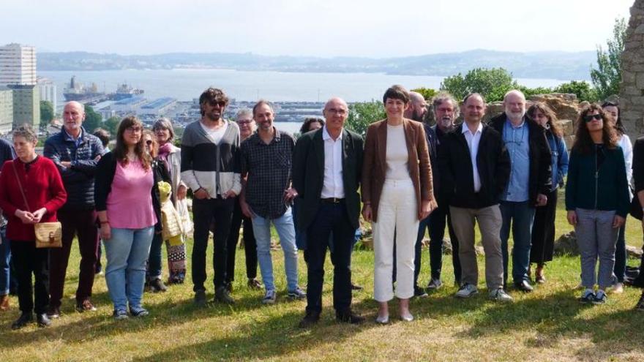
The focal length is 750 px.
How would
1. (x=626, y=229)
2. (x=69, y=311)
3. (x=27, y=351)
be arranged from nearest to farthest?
(x=27, y=351)
(x=69, y=311)
(x=626, y=229)

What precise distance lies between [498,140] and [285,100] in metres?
64.6

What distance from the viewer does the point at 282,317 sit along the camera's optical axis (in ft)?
22.1

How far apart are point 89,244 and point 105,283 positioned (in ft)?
5.35

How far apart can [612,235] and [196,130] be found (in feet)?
13.0

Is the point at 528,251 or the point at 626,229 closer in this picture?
the point at 528,251

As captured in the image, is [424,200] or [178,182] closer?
[424,200]

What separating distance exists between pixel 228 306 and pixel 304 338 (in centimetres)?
136

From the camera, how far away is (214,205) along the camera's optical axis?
7145 mm

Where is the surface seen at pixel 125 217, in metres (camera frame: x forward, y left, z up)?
(6.62, 1.75, -0.33)

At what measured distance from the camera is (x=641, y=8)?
14750 millimetres

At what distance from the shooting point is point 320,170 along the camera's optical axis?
625 centimetres

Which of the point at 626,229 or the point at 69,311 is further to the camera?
the point at 626,229

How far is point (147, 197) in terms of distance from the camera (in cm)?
674

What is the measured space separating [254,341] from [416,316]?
1490 mm

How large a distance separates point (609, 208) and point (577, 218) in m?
0.31

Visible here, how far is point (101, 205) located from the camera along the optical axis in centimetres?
656

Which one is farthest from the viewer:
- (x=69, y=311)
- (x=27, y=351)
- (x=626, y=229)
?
(x=626, y=229)

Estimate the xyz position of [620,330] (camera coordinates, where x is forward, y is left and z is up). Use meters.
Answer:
(6.03, -2.42, -1.21)

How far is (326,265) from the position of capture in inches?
377

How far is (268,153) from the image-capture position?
23.3 ft

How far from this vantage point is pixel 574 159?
22.6ft

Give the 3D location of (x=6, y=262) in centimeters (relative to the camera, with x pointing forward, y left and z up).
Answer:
(742, 314, -81)
